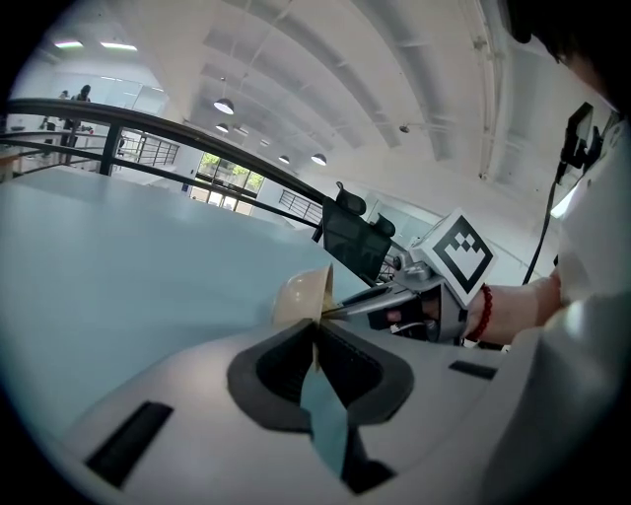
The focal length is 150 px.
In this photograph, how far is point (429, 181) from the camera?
3378 mm

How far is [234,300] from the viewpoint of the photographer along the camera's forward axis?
0.200 metres

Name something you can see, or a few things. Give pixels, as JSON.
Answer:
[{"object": "red bead bracelet", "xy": [487, 311]}, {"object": "black railing", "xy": [147, 126]}]

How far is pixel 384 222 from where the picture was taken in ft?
4.457

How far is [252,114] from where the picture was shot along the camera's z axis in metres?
3.840

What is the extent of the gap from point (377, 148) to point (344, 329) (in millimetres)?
5545

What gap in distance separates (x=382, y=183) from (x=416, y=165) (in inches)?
47.81

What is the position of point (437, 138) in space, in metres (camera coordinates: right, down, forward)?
(2.816, -2.552, 2.391)

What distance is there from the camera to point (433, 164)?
3136mm

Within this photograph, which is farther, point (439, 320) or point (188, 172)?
point (188, 172)

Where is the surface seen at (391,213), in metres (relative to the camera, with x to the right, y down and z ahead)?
(2.652, -1.221, 4.782)

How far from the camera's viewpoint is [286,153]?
18.906 ft

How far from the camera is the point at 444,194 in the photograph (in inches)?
125.33

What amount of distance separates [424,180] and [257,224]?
476.7 centimetres

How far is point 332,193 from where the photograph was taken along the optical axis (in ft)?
18.922

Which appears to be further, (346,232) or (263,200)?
(263,200)

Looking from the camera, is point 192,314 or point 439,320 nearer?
point 439,320

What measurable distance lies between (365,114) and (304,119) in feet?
6.481
